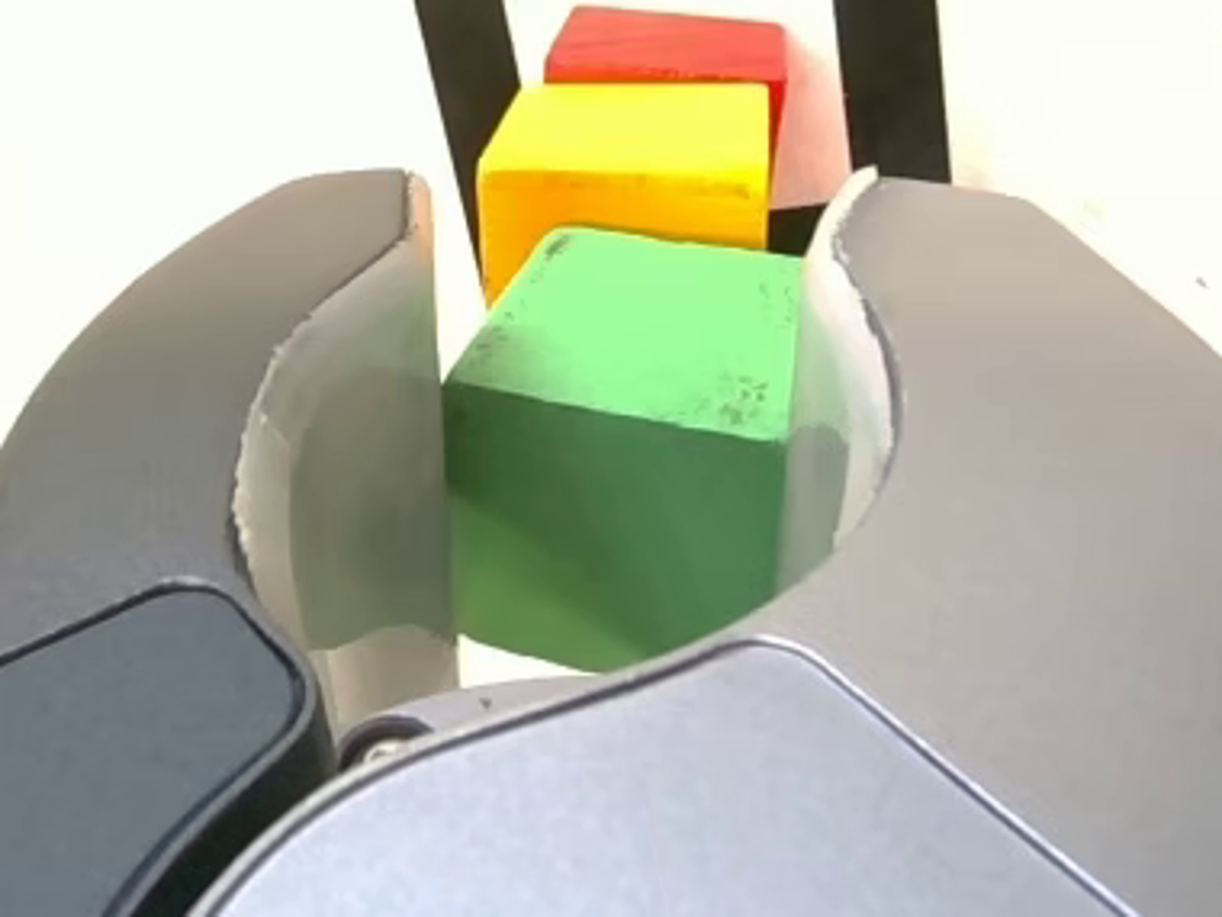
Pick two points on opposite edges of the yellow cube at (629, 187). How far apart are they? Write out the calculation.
Actual size ≈ 4.0 cm
Edge pixels: (480, 195), (766, 180)
Size in the image = sqrt((766 - 480)^2 + (195 - 180)^2) = 286 px
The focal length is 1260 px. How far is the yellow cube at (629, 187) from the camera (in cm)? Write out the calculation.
Distance = focal length * actual size / size in the image = 1260 * 4.0 / 286 = 17.6 cm
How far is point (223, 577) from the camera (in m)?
0.074
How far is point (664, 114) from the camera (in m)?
0.192
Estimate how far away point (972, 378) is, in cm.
7.8
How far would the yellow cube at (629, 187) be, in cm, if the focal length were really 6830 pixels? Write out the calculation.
Distance = focal length * actual size / size in the image = 6830 * 4.0 / 286 = 95.5 cm
